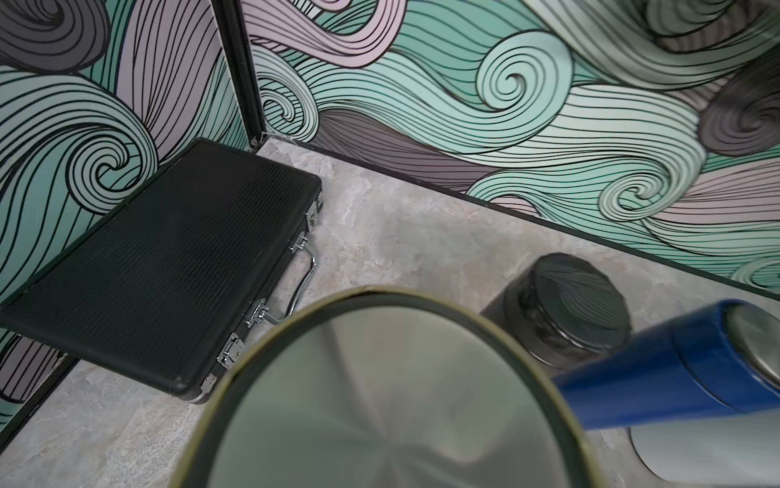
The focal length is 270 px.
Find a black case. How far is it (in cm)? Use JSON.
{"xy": [142, 300], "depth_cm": 28.2}
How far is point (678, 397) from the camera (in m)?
0.19
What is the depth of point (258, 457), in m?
0.08
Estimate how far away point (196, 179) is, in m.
0.38
